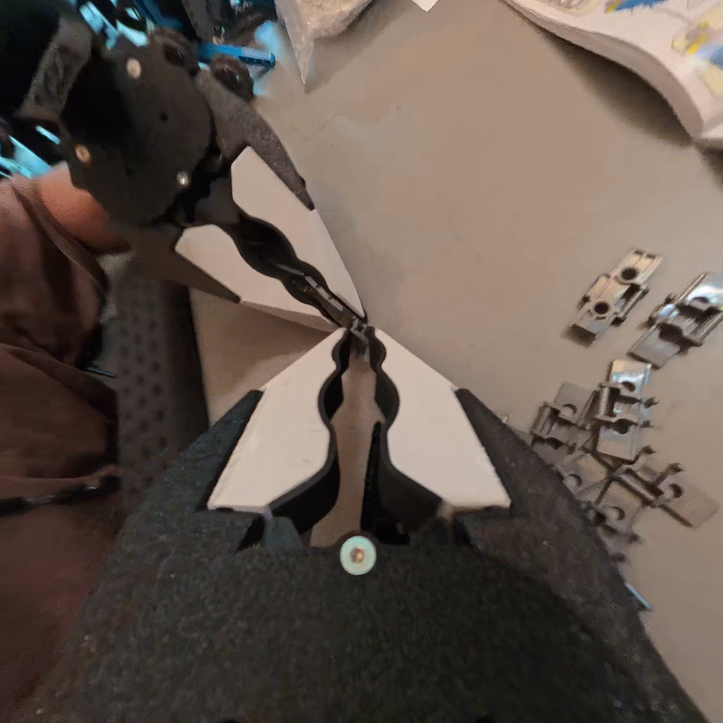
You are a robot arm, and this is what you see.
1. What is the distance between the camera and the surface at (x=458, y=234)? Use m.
0.169
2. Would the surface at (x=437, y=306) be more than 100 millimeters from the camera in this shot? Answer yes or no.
yes
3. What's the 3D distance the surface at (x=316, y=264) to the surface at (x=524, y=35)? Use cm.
17.6
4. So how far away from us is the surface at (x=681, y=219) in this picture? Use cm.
12.2
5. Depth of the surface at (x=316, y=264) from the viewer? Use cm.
16.3
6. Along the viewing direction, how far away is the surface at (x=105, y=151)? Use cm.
14.0
